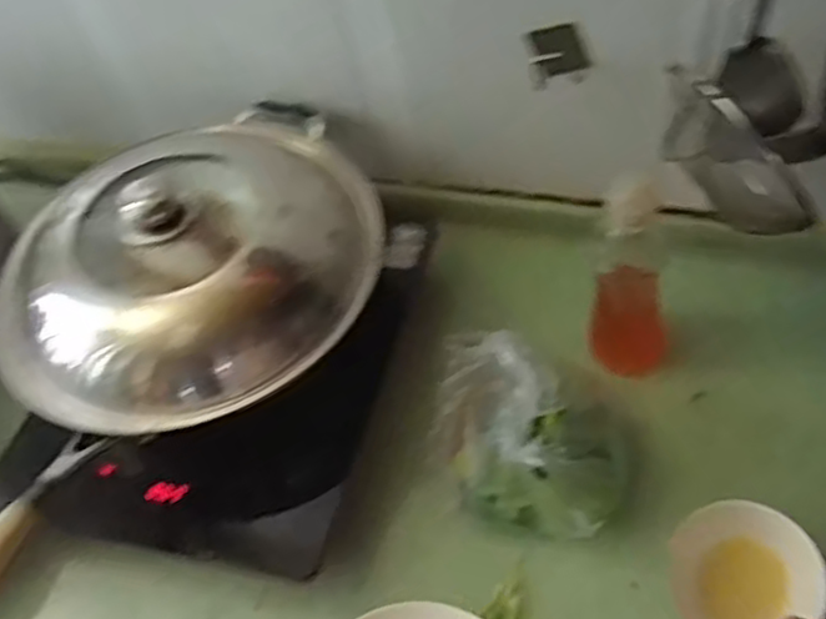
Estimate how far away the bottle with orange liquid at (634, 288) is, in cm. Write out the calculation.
Edge pixels: (629, 175), (628, 378)
Actual span ≈ 18.1 cm
Apparent span = √((629 - 628)² + (378 - 175)²) = 203 px
Focal length ≈ 820 px
Distance from the camera = focal length · actual span / apparent span = 820 · 18.1 / 203 = 73.1 cm
